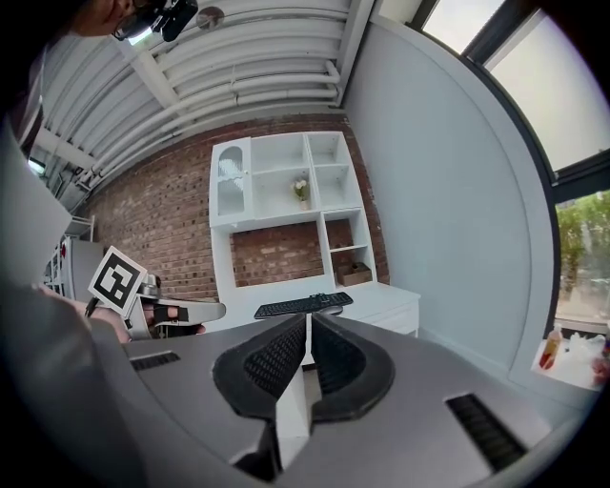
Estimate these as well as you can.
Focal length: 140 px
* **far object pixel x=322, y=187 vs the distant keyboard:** pixel x=322, y=187
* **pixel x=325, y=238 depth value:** 86.8 centimeters
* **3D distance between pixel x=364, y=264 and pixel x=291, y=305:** 58.0 centimeters
